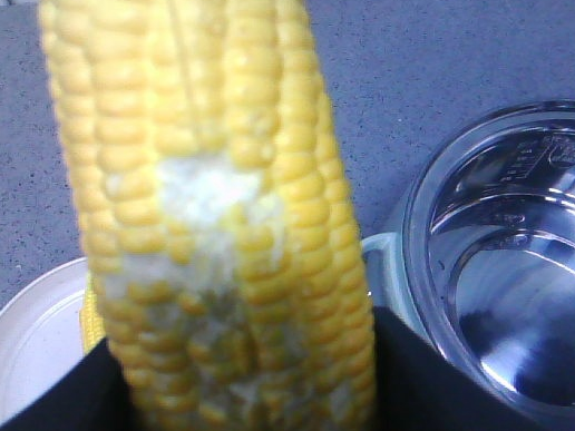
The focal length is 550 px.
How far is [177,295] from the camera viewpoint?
0.085 metres

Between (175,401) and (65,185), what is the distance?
42.5 centimetres

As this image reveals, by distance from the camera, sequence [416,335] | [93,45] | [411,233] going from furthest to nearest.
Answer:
[411,233] > [416,335] > [93,45]

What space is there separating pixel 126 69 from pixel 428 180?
0.291 meters

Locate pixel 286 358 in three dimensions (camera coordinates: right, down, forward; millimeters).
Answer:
(0, 24, 91)

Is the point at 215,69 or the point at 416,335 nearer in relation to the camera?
the point at 215,69

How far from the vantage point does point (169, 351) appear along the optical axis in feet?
0.290

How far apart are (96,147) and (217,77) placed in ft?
0.071

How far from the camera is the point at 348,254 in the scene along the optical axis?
0.312 ft

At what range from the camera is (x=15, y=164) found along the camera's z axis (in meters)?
0.481

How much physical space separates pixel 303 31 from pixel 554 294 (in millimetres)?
397

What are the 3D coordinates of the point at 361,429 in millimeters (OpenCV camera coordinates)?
(13, 38, 100)

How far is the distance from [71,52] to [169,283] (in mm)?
38

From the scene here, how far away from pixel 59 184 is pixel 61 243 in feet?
0.193

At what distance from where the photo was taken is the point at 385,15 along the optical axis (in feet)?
1.935

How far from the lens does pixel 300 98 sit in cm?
8.8

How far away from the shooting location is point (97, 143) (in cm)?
8.3

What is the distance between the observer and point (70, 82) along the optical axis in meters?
0.082

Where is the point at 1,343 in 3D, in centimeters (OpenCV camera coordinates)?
(-20.7, 9.3, 38.9)

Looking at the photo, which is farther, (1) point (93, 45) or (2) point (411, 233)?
(2) point (411, 233)

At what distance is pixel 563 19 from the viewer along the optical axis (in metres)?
0.594

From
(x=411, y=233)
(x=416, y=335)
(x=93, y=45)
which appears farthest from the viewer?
(x=411, y=233)
